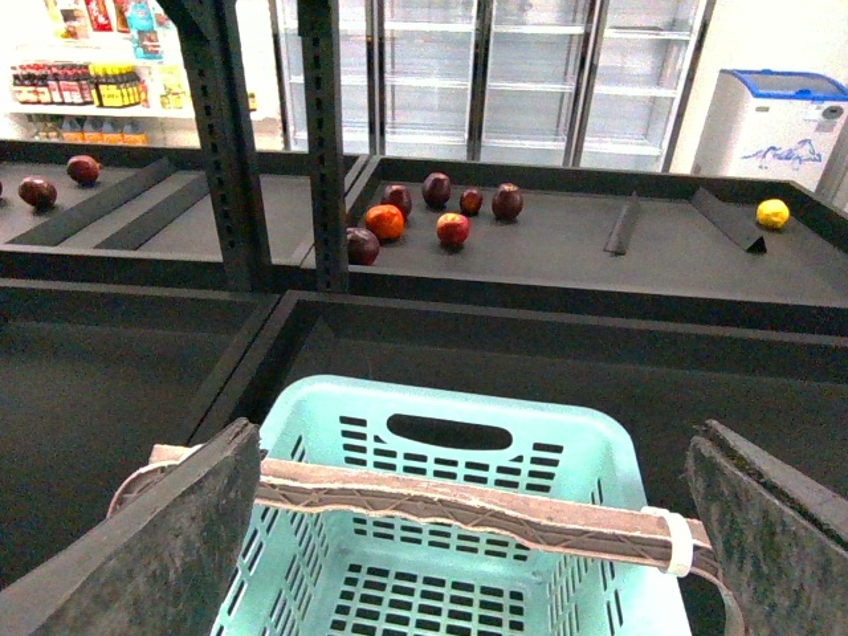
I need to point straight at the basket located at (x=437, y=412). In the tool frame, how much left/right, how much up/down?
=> 4 mm right, 232 mm down
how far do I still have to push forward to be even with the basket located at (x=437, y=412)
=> About 289 mm
